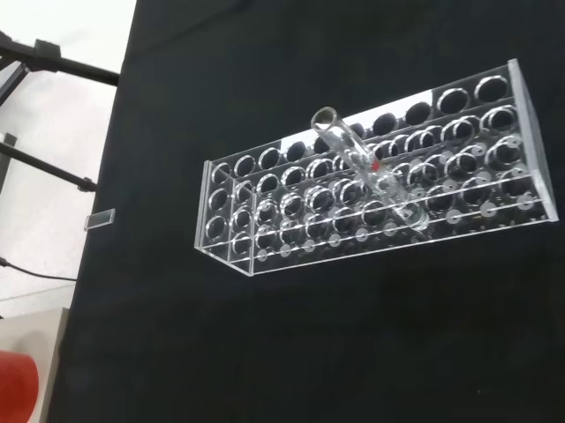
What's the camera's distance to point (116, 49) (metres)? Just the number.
2.370
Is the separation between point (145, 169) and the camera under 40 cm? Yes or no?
no
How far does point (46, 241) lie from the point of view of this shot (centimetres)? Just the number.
202.8
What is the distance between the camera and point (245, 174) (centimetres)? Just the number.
43.2
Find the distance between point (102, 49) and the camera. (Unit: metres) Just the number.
2.430
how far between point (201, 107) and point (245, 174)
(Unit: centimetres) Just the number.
20.2
